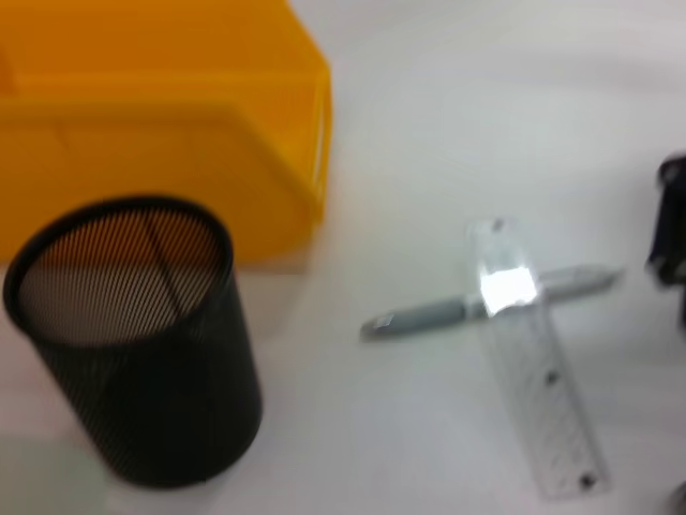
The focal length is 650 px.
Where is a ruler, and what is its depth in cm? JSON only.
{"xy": [568, 466], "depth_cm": 28.3}
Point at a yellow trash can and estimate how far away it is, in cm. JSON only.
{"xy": [196, 101], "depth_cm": 29.2}
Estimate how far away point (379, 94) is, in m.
0.515
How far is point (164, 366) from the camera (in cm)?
22.8
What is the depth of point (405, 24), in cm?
60.4
